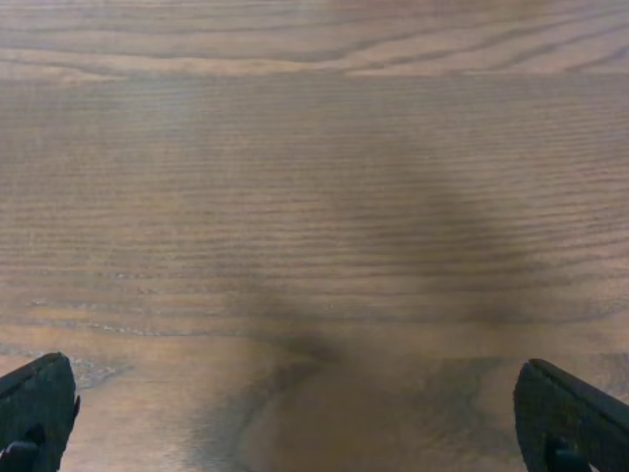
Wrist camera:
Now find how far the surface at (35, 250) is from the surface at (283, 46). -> ~19 cm
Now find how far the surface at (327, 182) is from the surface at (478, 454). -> ~14 cm
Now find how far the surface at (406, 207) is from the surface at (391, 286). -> ~5 cm
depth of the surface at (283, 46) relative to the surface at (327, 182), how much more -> ~6 cm
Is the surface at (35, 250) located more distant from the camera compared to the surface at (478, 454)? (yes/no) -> yes
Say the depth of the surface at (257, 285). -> ~21 cm
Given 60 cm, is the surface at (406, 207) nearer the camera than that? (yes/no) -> yes
